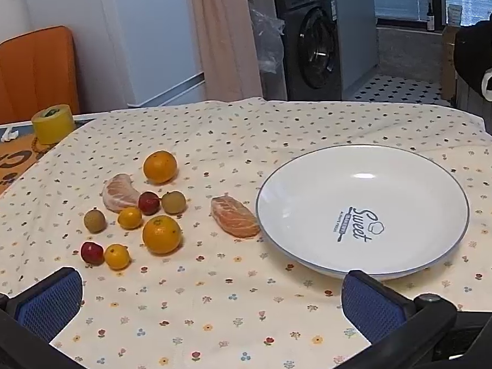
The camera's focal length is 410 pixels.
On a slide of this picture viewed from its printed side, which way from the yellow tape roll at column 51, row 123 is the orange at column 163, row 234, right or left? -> right
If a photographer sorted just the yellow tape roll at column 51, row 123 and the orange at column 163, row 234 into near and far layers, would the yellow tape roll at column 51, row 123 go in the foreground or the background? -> the background
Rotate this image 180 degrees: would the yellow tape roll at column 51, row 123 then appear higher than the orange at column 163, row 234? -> no
